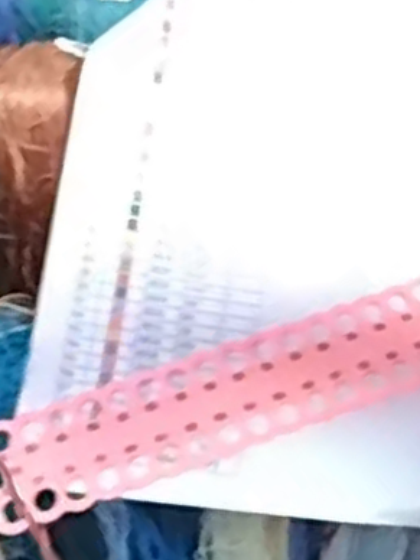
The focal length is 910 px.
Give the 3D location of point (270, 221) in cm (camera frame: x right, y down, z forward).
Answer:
(3.5, -3.3, 52.0)

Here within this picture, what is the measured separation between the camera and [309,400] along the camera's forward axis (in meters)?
0.477

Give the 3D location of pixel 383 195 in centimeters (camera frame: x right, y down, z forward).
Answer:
(10.0, -4.9, 52.4)

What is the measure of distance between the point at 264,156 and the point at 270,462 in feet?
0.564

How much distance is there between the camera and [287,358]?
488 millimetres

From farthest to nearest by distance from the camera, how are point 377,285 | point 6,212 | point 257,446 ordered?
point 6,212 > point 377,285 > point 257,446

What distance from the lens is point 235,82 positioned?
0.523 metres

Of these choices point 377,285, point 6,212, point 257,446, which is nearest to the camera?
point 257,446

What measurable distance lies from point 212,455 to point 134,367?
0.064m

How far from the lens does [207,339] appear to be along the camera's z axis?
50.4 cm

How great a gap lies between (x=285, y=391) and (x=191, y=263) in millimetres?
88

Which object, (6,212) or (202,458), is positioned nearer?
(202,458)

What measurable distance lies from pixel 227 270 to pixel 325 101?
11.6 centimetres

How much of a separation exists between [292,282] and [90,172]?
5.07 inches

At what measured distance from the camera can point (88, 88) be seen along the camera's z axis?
51.1 centimetres

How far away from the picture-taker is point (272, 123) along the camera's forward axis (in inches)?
20.72

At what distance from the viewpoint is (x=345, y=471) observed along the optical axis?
0.457 meters

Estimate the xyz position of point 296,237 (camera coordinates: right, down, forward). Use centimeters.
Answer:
(4.9, -2.4, 52.0)

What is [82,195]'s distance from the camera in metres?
0.507

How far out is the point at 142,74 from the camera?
1.689 feet

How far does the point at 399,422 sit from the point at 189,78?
220 mm

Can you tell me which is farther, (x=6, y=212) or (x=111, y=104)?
(x=6, y=212)

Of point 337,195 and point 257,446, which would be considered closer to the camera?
point 257,446
